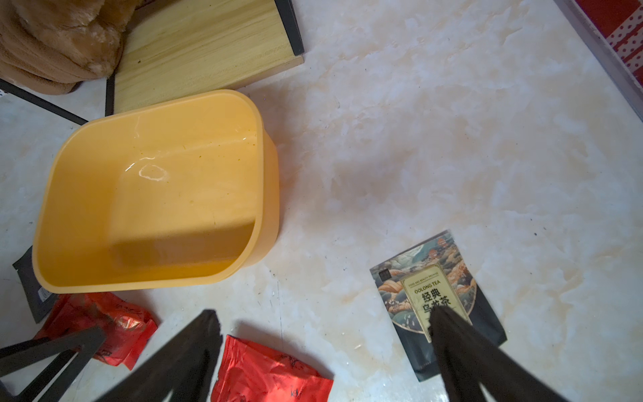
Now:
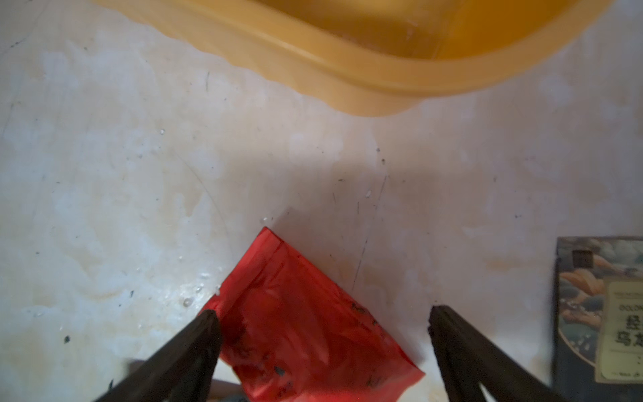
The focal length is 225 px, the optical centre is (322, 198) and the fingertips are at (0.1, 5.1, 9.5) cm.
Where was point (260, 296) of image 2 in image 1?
[234, 370]
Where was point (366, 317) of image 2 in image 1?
[288, 359]
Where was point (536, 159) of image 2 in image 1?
[340, 238]
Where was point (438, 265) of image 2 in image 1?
[318, 313]
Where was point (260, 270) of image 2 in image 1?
[230, 357]
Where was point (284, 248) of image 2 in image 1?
[238, 340]
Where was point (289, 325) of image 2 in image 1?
[248, 379]
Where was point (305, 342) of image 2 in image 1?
[256, 385]
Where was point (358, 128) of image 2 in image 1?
[258, 266]
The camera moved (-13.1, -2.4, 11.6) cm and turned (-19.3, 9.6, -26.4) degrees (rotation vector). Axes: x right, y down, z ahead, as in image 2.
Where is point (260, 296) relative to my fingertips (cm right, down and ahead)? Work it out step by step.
Same point in image 1: (234, 370)
Lens distortion: small
Without the rotation = (234, 370) rotated by (19.3, -9.6, 26.4) degrees = (155, 226)
Shift in x = 155 − 260 = -105 px
Pixels from centre = 155 − 322 = -167 px
Depth = (focal length × move right − pixels from centre × move ahead) / shift = (225 × (-13.1) − (-167) × 11.6) / (-105) = (-2947.5 − (-1937.2)) / (-105) = -1010.3 / (-105) = 9.6 cm
Right of the camera ≈ -2.6 cm
Down from the camera ≈ 3.9 cm
Offset = (right, down, depth) − fingertips = (-2.6, 3.9, 9.6) − (0.1, 5.1, 9.5) = (-2.7, -1.2, 0.1) cm
Between the fingers? maybe
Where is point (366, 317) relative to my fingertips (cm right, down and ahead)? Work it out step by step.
Same point in image 1: (288, 359)
Lens distortion: small
Without the rotation = (288, 359) rotated by (19.3, -9.6, 26.4) degrees = (210, 236)
Shift in x = 210 − 366 = -156 px
Pixels from centre = 210 − 322 = -112 px
Depth = (focal length × move right − pixels from centre × move ahead) / shift = (225 × (-13.1) − (-112) × 11.6) / (-156) = (-2947.5 − (-1299.2)) / (-156) = -1648.3 / (-156) = 10.6 cm
Right of the camera ≈ 2.1 cm
Down from the camera ≈ 5.2 cm
Offset = (right, down, depth) − fingertips = (2.1, 5.2, 10.6) − (0.1, 5.1, 9.5) = (2.0, 0.1, 1.1) cm
Between the fingers? maybe
